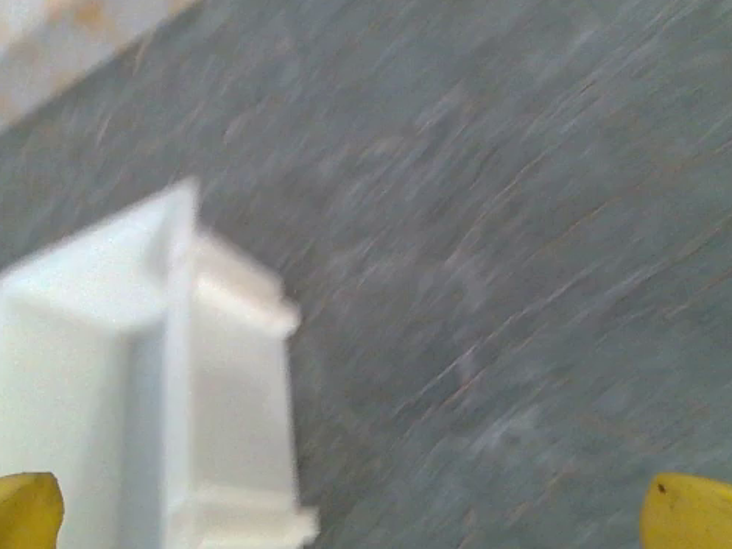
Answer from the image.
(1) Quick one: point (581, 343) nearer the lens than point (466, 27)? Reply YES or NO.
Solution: YES
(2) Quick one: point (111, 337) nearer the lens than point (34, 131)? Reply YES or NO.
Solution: YES
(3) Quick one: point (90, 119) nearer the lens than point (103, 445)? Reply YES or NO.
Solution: NO
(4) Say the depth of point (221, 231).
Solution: Point (221, 231) appears at a camera distance of 32.2 cm.
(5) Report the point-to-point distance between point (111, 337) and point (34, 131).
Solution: The estimated distance from point (34, 131) to point (111, 337) is 28.6 cm.
